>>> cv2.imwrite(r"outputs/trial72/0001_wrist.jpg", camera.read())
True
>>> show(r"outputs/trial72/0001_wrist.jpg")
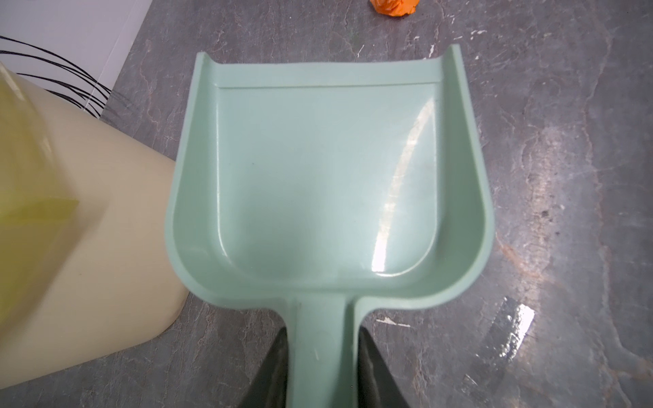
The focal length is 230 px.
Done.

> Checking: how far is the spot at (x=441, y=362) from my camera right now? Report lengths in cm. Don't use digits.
seventeen centimetres
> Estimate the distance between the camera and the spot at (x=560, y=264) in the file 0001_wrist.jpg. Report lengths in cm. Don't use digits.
sixteen centimetres
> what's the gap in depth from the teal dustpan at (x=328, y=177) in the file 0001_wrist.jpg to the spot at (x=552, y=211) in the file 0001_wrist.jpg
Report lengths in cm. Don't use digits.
four centimetres
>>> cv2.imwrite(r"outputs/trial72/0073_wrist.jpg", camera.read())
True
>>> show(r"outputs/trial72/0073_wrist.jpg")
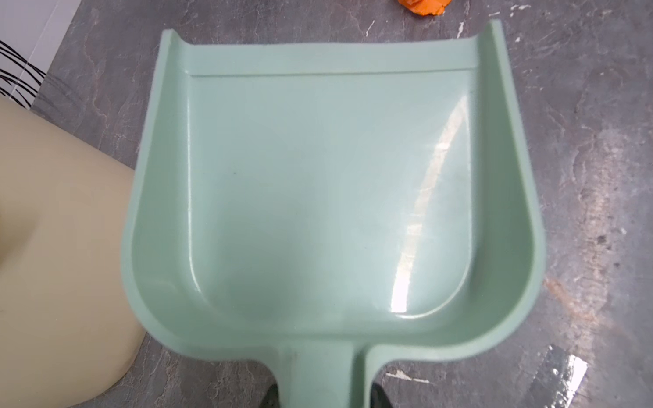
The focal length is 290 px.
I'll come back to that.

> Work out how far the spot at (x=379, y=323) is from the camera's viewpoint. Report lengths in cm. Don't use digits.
eleven centimetres
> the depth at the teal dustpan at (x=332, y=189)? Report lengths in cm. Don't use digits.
thirteen centimetres
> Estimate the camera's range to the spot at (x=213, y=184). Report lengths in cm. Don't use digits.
thirteen centimetres
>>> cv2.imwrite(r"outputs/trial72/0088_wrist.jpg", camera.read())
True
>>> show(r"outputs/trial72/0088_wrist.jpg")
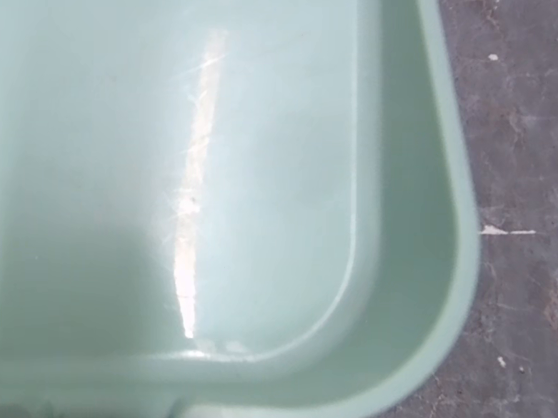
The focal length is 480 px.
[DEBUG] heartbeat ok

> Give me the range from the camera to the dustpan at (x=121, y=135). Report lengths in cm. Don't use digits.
twelve centimetres
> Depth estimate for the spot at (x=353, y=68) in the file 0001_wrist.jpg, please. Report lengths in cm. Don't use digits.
thirteen centimetres
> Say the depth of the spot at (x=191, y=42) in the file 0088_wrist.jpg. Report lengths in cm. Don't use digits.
thirteen centimetres
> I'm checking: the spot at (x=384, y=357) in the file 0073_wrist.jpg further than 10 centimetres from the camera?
nope
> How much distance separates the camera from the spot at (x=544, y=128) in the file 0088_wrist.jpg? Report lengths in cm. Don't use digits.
twenty-nine centimetres
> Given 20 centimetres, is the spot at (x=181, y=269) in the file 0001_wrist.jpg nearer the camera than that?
yep
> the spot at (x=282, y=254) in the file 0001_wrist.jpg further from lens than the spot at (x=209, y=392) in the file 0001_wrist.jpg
nope
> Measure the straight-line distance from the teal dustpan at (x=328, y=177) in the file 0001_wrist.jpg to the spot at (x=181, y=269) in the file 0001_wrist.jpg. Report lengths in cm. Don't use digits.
eight centimetres
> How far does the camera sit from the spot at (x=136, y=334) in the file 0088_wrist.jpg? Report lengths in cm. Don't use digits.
eleven centimetres
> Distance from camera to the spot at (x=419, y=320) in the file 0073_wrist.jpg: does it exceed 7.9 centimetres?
yep
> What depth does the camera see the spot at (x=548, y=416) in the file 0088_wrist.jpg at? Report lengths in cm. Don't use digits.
twenty-eight centimetres
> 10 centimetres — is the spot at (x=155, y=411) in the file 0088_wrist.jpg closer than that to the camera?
yep
